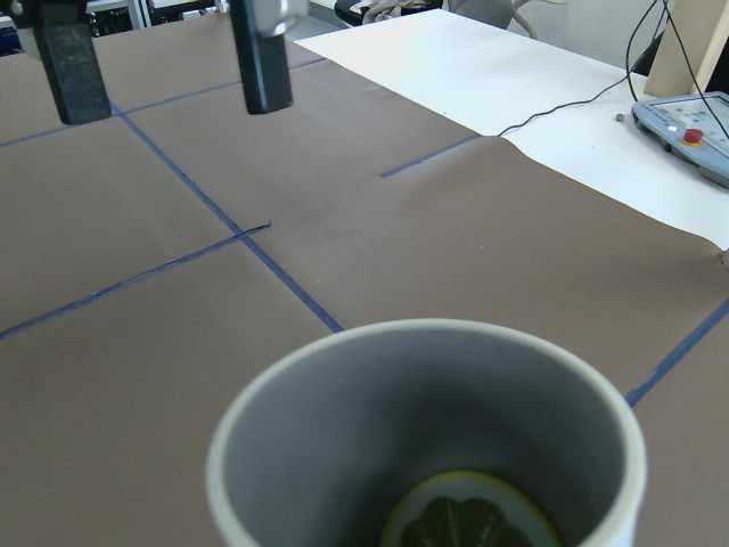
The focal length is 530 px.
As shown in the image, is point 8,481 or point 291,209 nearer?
point 8,481

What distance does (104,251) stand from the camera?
0.580 m

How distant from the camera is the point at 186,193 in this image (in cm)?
66.9

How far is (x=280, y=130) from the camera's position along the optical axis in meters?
0.797

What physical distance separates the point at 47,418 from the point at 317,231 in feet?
1.047

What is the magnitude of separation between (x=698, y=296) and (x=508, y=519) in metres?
0.502

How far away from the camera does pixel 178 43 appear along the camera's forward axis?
42.86 inches

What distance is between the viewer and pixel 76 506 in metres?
0.367

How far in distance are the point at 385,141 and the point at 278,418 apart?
2.255 feet

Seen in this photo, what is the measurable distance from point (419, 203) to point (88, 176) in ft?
1.443

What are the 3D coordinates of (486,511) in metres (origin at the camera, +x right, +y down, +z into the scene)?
(0.030, 0.059, 0.129)

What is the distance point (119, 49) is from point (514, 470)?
118.5cm

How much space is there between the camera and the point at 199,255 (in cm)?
57.6

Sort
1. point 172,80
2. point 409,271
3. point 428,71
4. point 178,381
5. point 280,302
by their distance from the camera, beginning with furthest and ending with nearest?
point 428,71 → point 172,80 → point 409,271 → point 280,302 → point 178,381

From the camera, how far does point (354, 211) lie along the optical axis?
2.103 feet

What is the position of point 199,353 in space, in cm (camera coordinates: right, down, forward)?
(-14.9, 7.4, 47.3)

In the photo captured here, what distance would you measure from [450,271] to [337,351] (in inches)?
17.18

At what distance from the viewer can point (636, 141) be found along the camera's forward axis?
0.983 m

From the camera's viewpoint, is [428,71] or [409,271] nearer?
[409,271]

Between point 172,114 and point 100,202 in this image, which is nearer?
point 100,202

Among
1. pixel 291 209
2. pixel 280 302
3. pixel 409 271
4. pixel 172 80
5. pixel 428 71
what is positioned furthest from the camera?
pixel 428 71

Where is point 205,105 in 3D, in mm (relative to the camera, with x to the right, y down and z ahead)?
(-263, -273, 865)

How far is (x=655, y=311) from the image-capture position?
513mm
